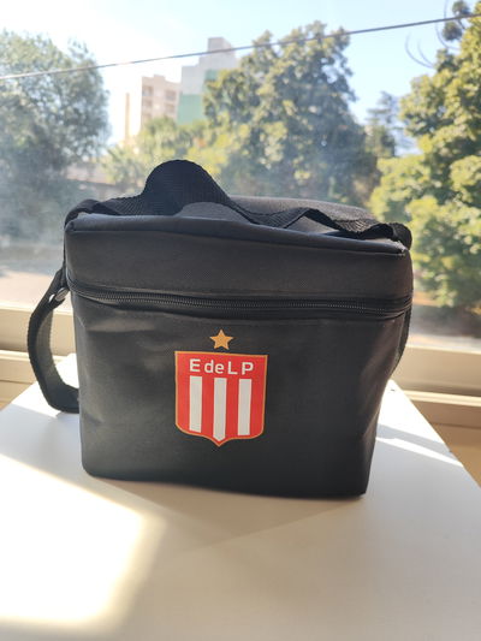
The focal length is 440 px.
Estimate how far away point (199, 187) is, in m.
0.356
